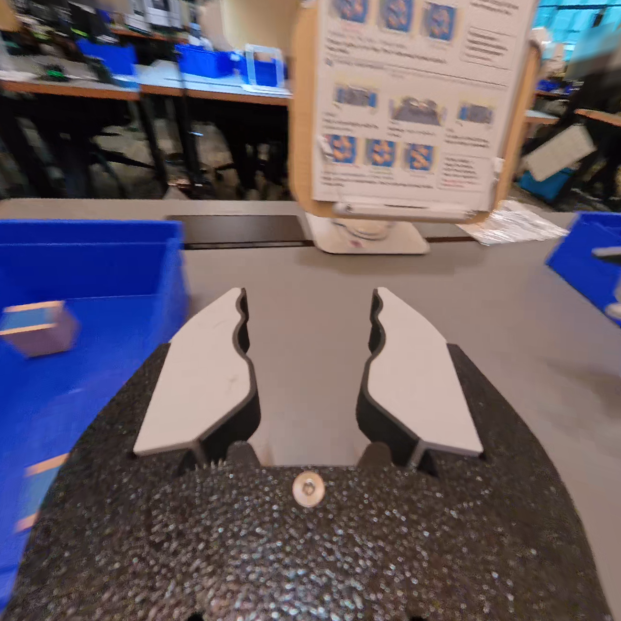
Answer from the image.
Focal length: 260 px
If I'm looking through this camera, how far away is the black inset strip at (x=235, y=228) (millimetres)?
Around 485mm.
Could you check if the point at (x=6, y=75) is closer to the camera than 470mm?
Nope.
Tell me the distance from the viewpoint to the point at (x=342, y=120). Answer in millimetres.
Around 337mm.
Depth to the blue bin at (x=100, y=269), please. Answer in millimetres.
Around 312mm.
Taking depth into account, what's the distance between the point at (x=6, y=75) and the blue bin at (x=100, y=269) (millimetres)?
Around 1563mm.
